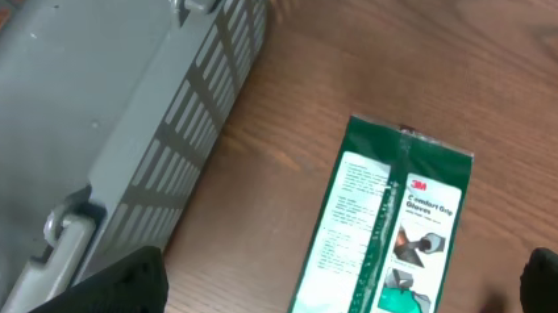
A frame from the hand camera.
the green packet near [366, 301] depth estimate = 40.3 centimeters
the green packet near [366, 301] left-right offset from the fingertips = 2.4 centimeters right
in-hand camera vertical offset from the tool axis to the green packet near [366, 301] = 26.0 centimeters down
